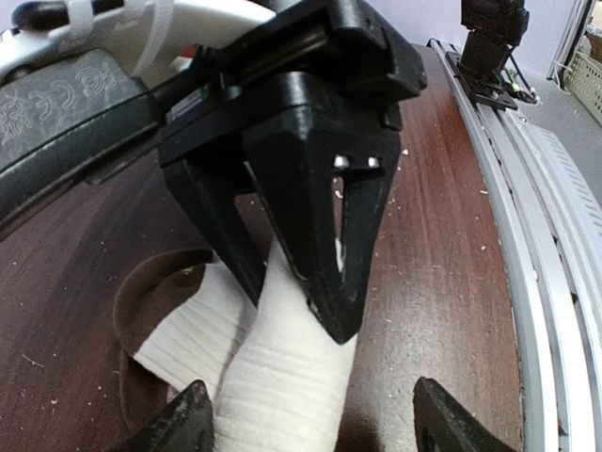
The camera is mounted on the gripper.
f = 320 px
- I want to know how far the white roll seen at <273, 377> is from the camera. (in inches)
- roughly 3.5 inches
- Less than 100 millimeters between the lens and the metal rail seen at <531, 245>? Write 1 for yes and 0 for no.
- 0
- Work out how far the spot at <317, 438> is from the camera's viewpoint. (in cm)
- roughly 8.1 centimeters
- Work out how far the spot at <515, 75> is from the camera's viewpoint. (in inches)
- roughly 15.8 inches
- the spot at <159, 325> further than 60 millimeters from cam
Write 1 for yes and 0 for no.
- 1
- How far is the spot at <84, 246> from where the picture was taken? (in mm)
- roughly 159 millimeters
